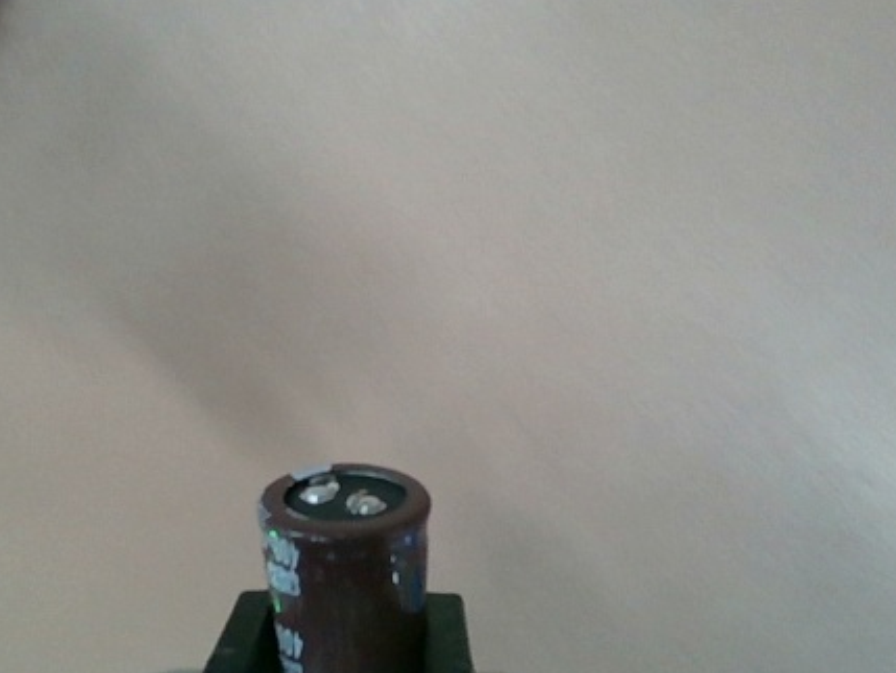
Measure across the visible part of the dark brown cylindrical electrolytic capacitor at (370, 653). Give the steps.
Real size ≈ 2.4 cm
Edges: (280, 653), (422, 653)
Size in pixels = 422 - 280 = 142 px
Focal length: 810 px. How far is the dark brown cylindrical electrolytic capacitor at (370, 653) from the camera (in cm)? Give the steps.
Distance from the camera = focal length * real size / size in pixels = 810 * 2.4 / 142 = 13.7 cm
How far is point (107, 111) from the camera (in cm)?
24.1
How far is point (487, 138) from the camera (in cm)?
22.6
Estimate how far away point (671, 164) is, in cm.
22.1
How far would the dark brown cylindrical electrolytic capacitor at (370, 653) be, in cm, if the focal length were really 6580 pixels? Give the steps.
Distance from the camera = focal length * real size / size in pixels = 6580 * 2.4 / 142 = 111.2 cm
